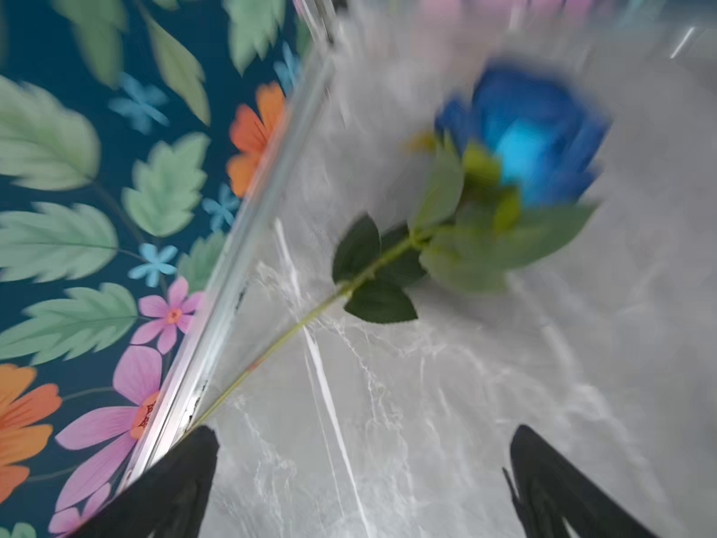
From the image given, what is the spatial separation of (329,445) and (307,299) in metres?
0.083

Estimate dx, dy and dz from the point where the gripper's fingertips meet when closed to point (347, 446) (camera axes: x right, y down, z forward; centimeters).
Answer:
(-0.9, 4.5, 7.8)

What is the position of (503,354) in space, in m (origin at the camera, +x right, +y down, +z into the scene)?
(0.078, 0.043, 0.157)

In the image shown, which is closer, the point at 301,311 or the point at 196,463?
the point at 196,463

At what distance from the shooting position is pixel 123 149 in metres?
0.196

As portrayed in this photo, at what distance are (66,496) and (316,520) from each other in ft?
0.718

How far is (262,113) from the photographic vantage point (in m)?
0.268

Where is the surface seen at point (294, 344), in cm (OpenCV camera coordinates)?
(-4.1, 4.5, 19.5)

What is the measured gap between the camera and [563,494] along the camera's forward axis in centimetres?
6.8

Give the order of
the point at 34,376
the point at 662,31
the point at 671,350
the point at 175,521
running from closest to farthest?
1. the point at 175,521
2. the point at 671,350
3. the point at 662,31
4. the point at 34,376

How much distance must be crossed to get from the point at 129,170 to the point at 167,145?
0.098 ft

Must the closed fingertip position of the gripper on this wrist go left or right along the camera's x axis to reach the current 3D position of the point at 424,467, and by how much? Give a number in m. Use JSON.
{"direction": "right", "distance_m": 0.032}

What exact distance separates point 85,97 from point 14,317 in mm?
126

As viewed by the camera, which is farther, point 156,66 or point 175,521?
point 156,66

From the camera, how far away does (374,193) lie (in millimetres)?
198

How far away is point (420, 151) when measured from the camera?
19.4 centimetres

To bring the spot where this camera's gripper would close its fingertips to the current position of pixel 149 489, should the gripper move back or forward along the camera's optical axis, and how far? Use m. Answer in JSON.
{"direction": "back", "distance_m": 0.024}

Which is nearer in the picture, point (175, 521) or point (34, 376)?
point (175, 521)

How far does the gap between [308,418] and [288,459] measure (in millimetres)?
26

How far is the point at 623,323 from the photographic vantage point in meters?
0.143

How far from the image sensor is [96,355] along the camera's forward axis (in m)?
0.225

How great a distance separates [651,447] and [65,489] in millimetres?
386

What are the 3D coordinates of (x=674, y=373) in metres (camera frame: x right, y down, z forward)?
(0.147, 0.046, 0.134)

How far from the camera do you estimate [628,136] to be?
0.158 m

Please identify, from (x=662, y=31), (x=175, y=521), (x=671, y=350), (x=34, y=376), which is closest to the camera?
(x=175, y=521)

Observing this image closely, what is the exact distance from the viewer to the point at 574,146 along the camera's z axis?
12.8cm

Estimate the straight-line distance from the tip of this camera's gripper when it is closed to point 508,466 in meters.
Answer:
0.098
